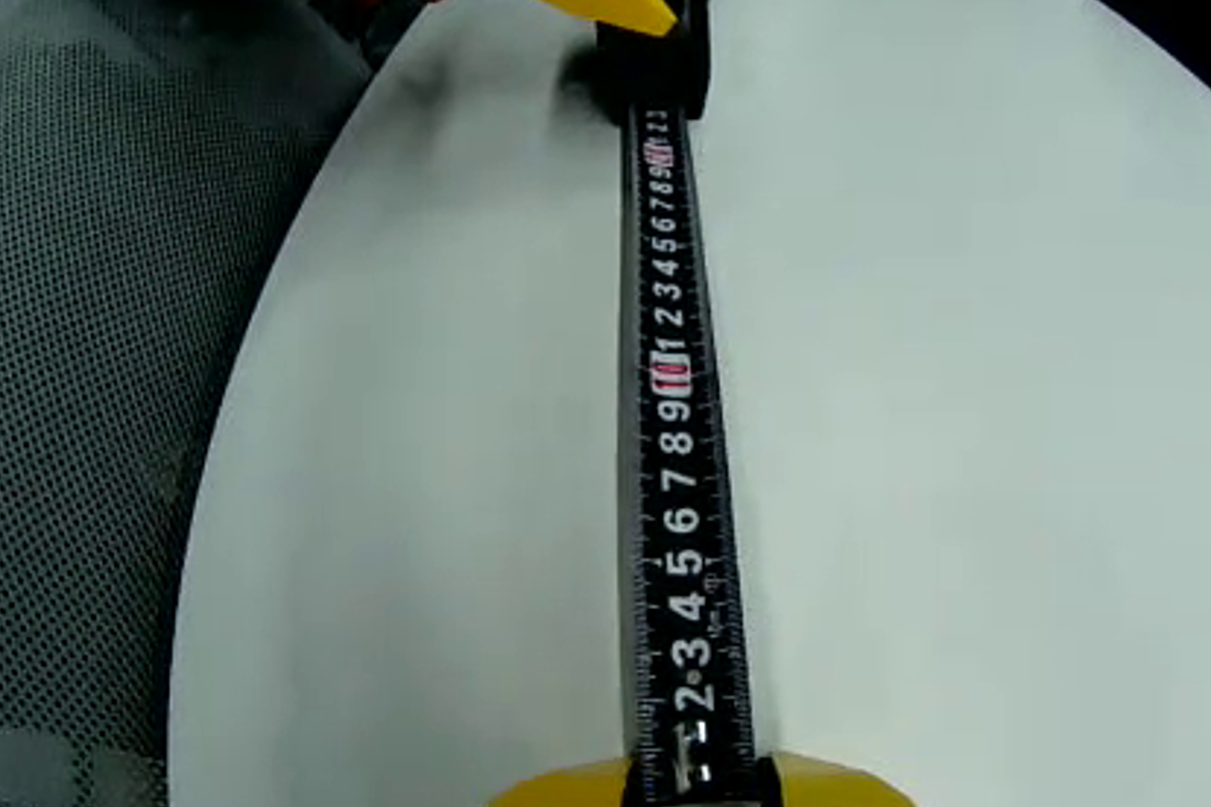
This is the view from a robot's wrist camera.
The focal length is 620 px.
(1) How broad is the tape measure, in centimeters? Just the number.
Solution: 2.3
